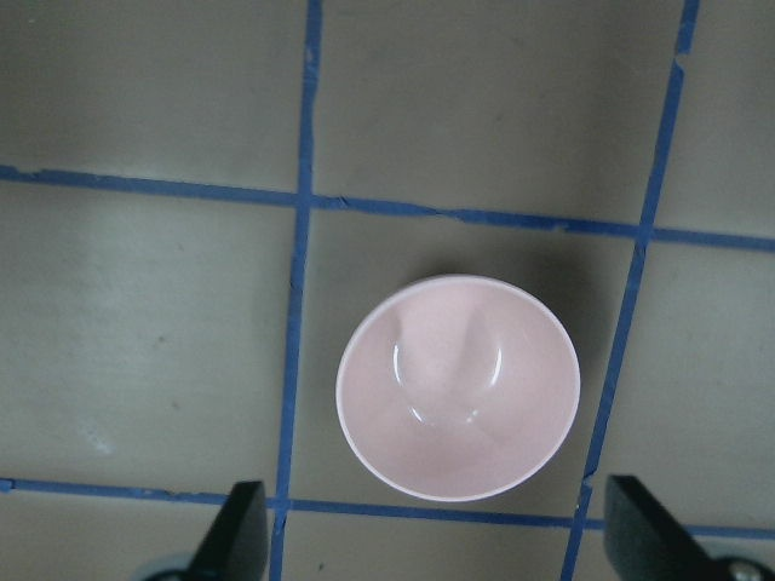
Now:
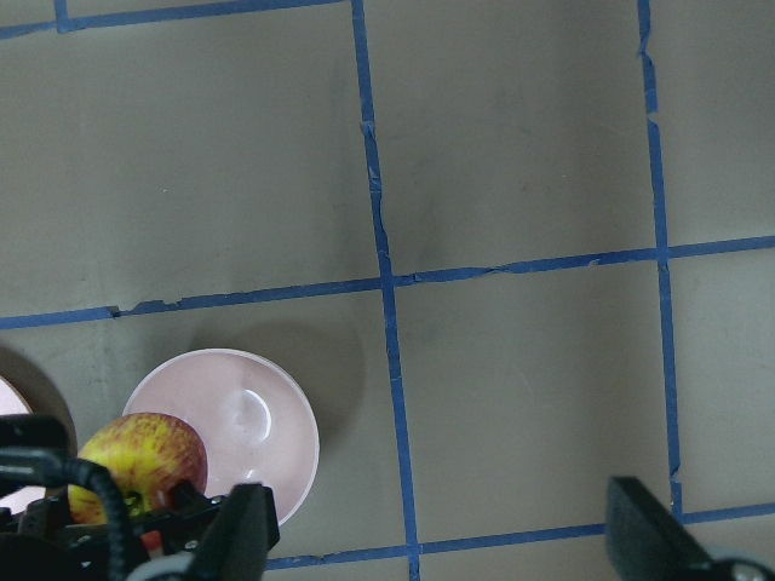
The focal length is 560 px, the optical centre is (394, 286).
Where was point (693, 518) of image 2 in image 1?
[595, 525]
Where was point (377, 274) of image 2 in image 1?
[293, 188]
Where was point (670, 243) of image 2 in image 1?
[656, 224]
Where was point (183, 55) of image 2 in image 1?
out of view
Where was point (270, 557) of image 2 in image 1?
[119, 484]
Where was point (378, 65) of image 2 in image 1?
out of view
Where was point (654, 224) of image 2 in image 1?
[644, 197]
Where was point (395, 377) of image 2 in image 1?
[295, 315]
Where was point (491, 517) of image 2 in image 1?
[376, 486]
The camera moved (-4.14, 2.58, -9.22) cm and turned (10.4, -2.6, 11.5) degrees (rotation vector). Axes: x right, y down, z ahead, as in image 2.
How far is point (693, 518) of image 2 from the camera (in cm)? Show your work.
Match in image 1: (595, 525)
Lens distortion: small
Corrected for the turn = (595, 525) rotated by (-10.4, 2.6, -11.5) degrees = (705, 607)
Parallax in y = 607 - 518 = 89 px
Pixels from centre = 607 - 286 = 321 px
Depth = (focal length × move down - pixels from centre × move ahead) / parallax = (560 × 2.58 - 321 × (-9.22)) / 89 = (1444.8 - (-2959.62)) / 89 = 4404.42 / 89 = 49.5 cm
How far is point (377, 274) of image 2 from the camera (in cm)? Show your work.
Match in image 1: (293, 188)
Lens distortion: small
Corrected for the turn = (293, 188) rotated by (-10.4, 2.6, -11.5) degrees = (313, 309)
Parallax in x = 313 - 377 = -64 px
Pixels from centre = 313 - 394 = -81 px
Depth = (focal length × move right - pixels from centre × move ahead) / parallax = (560 × (-4.14) - (-81) × (-9.22)) / (-64) = (-2318.4 - 746.82) / (-64) = -3065.22 / (-64) = 47.9 cm
